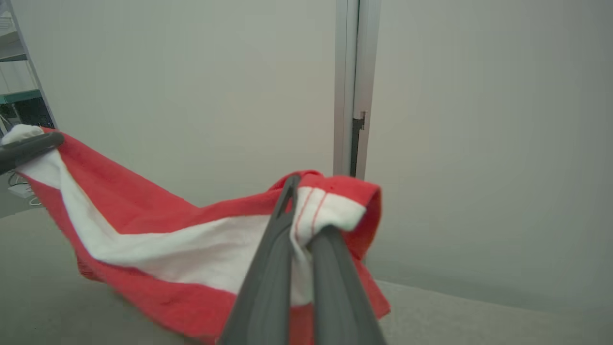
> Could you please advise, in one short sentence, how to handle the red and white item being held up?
Grip it firmly but gently and avoid pulling it too hard, so the fabric doesn't slip or stretch.
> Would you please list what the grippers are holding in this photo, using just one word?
Cloth
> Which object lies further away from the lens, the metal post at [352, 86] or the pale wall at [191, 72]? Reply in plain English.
The pale wall lies farther out.
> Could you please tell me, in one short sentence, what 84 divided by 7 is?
84 divided by 7 is 12.
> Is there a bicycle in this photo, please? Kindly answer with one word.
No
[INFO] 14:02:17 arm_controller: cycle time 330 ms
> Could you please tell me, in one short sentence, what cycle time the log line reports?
The log line reports a cycle time of 330 ms.
